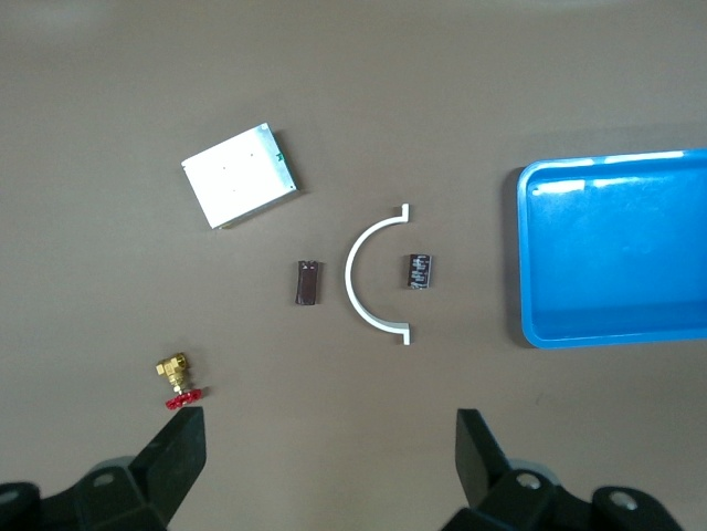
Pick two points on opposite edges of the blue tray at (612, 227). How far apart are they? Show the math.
Actual size ≈ 26.0 cm
Opposite edges: (609, 156), (620, 342)
Apparent size = √((620 − 609)² + (342 − 156)²) = 186 px
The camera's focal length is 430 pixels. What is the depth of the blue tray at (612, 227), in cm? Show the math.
Distance = focal length × actual size / apparent size = 430 × 26.0 / 186 = 60.1 cm
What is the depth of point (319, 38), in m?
0.60
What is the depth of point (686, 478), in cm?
65.1
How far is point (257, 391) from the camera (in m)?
0.65
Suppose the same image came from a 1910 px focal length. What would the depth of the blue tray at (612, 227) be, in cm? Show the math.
Distance = focal length × actual size / apparent size = 1910 × 26.0 / 186 = 267.0 cm
